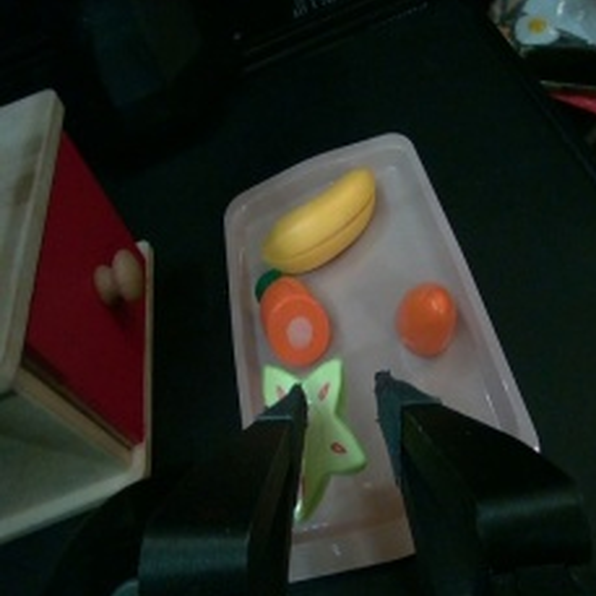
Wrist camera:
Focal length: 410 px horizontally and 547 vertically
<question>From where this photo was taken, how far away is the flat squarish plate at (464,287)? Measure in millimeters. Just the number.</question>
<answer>242</answer>
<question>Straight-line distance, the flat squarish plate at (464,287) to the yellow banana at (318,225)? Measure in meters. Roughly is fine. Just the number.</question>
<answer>0.09</answer>
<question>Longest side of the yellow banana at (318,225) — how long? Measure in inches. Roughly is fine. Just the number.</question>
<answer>3</answer>
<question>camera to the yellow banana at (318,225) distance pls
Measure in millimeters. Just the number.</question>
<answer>261</answer>
